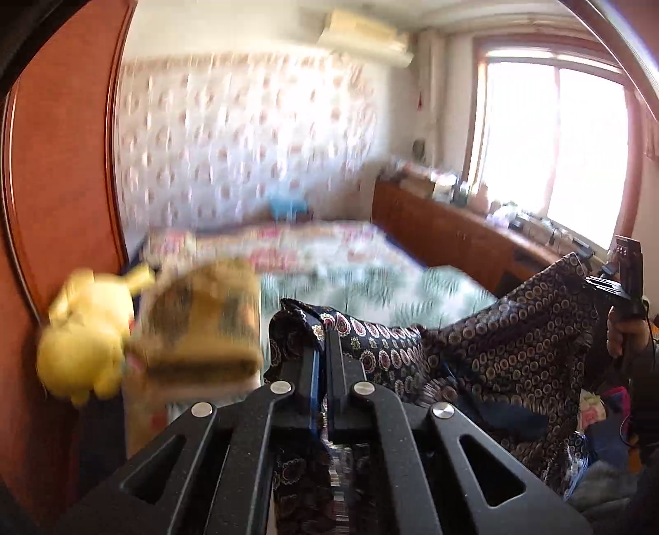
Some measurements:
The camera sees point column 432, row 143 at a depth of 1.98 metres.
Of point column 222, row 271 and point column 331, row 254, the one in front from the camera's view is point column 222, row 271.
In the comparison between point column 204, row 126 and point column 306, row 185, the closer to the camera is point column 204, row 126.
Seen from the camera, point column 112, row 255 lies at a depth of 0.89 metres.
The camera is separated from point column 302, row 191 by 2.19 metres.
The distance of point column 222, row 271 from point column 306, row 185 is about 1.91 metres.
